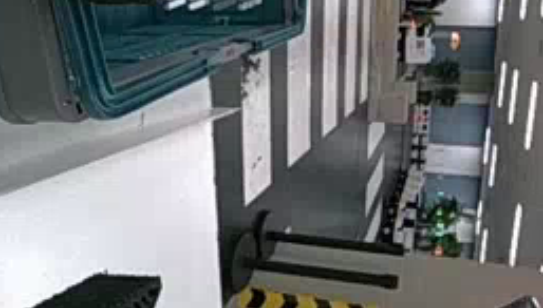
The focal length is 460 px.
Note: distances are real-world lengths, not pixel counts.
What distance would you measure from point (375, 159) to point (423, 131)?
18.428 ft

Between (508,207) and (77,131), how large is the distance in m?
9.819

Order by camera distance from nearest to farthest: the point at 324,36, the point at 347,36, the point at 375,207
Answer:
the point at 324,36
the point at 347,36
the point at 375,207

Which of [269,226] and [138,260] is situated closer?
[138,260]

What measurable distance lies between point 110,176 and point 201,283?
0.815 ft

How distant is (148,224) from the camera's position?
0.515 m

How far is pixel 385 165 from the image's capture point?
354.47 inches

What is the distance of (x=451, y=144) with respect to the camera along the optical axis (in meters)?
12.359

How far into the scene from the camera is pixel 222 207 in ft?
7.917

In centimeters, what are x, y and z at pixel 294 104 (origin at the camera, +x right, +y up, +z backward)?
(17.6, 36.1, -332.6)

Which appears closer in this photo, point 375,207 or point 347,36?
point 347,36

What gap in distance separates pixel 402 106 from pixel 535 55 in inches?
124.79

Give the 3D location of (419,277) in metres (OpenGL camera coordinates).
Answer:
(0.911, -0.763, -2.748)

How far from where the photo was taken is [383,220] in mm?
9394

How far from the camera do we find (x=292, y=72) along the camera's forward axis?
10.588 ft

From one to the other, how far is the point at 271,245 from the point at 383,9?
15.597ft

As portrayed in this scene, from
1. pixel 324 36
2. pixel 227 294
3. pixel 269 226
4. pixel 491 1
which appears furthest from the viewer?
pixel 491 1

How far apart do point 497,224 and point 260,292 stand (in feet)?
29.390

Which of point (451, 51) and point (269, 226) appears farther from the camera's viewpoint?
point (451, 51)

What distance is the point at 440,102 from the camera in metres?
12.286

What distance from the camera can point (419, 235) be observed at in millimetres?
10174

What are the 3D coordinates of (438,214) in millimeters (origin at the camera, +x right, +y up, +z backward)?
(3872, -1404, -10267)

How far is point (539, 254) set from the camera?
6.226 metres
